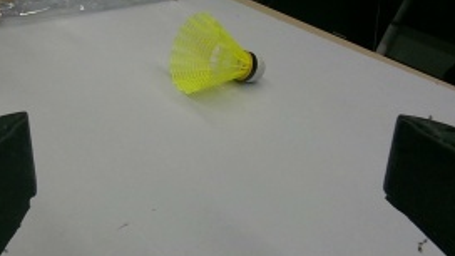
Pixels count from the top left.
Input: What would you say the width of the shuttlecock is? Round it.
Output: approximately 6 cm
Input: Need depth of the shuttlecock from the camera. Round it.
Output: approximately 29 cm
